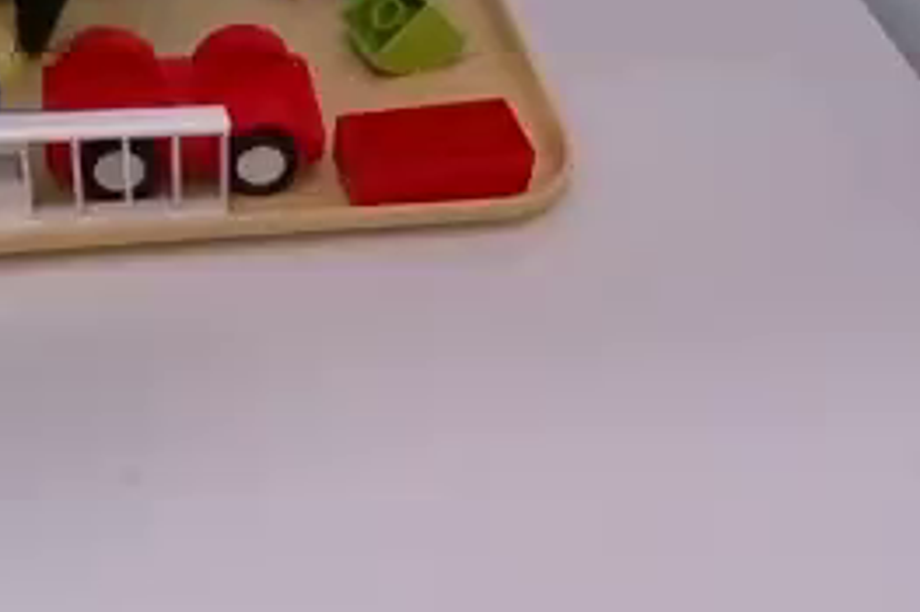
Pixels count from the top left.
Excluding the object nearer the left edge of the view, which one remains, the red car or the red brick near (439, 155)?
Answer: the red brick
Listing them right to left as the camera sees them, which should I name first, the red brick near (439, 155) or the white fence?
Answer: the red brick
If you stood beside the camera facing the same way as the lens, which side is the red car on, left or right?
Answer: left
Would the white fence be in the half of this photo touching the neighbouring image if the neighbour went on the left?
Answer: yes
